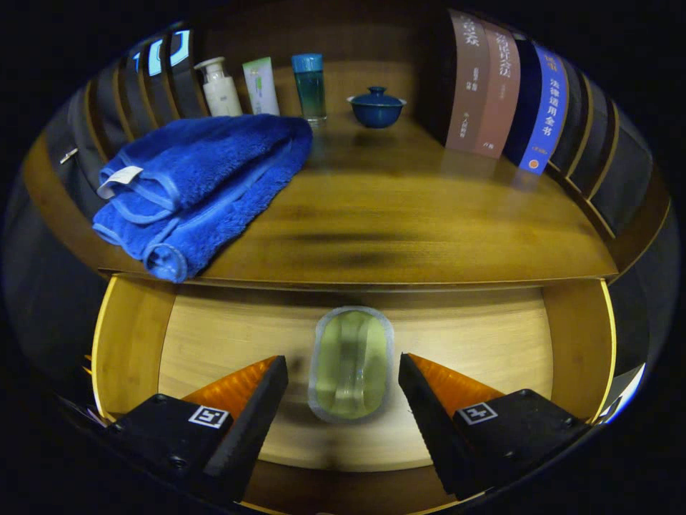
**How far is the point at x=199, y=373 from where the picture was taken? Report lengths in inches. Answer in JSON.**
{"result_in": 8}

**Can you measure the point at x=293, y=425 to the point at x=366, y=425? Report lengths in inches. Answer in JSON.**
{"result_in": 3}

**Of the point at x=186, y=265 and the point at x=346, y=428, which sits deeper in the scene? Answer in JSON.**
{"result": "point at x=346, y=428"}

**Distance between the point at x=252, y=242 and the point at x=199, y=373 please
Report lengths in inches. Answer in JSON.**
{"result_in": 7}

